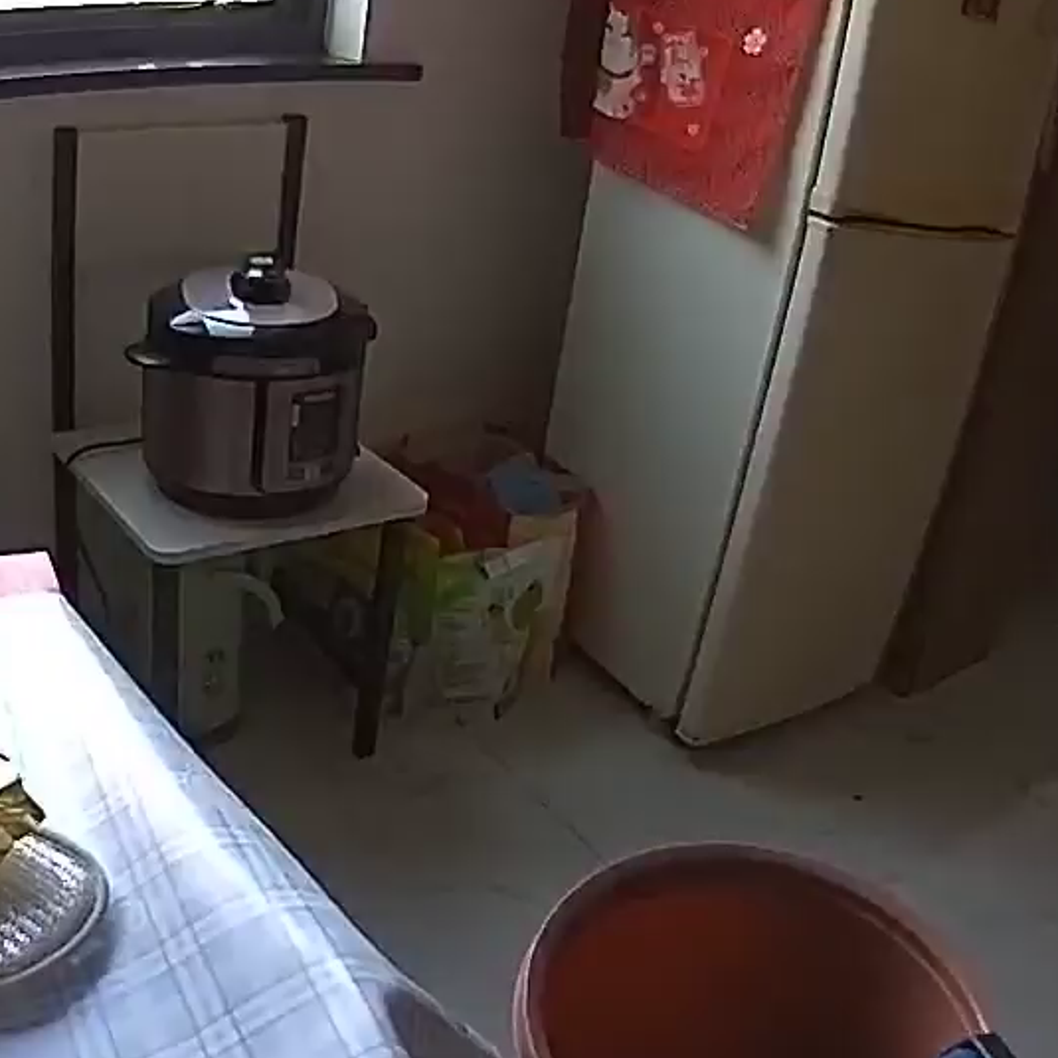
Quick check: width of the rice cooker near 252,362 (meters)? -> 0.267 meters.
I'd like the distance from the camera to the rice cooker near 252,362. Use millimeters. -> 1320 millimeters.
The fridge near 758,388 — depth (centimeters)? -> 155.0 centimeters.
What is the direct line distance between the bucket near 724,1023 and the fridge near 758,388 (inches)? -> 42.9 inches.
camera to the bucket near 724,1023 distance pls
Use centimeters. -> 68.8 centimeters.
